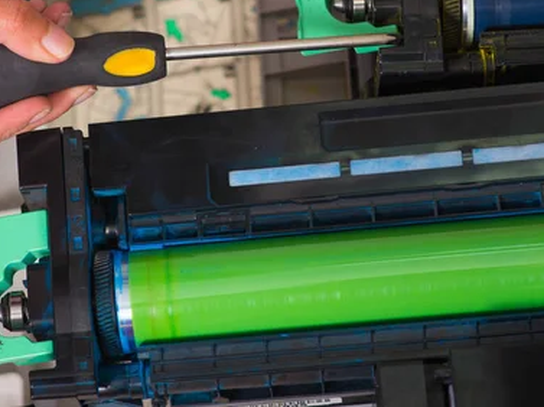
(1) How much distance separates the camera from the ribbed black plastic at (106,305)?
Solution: 52.1 cm
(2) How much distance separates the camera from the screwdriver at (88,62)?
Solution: 52.7 cm
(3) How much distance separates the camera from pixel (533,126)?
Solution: 52.1 cm
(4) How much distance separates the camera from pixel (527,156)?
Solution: 52.0 cm
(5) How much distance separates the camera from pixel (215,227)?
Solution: 53.1 cm
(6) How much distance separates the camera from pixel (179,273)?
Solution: 51.9 cm
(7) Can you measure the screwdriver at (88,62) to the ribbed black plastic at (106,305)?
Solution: 9.8 cm
